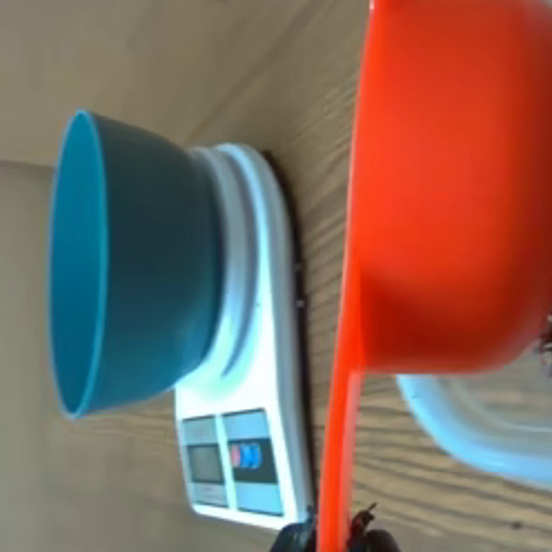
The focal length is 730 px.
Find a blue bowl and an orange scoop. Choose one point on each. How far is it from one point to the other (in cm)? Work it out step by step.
Blue bowl: pixel (134, 228), depth: about 33.2 cm
Orange scoop: pixel (466, 99), depth: about 9.3 cm
Offset in the image plane: about 11.6 cm
Depth offset = 33.2 - 9.3 = 23.9 cm
Total distance = sqrt(offset in the image plane^2 + depth offset^2) = sqrt(11.6^2 + 23.9^2) = 26.6 cm
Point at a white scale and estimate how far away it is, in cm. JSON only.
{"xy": [239, 395], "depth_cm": 39.4}
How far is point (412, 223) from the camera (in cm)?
9.2
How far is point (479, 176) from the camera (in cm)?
9.2
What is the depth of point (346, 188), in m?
0.350
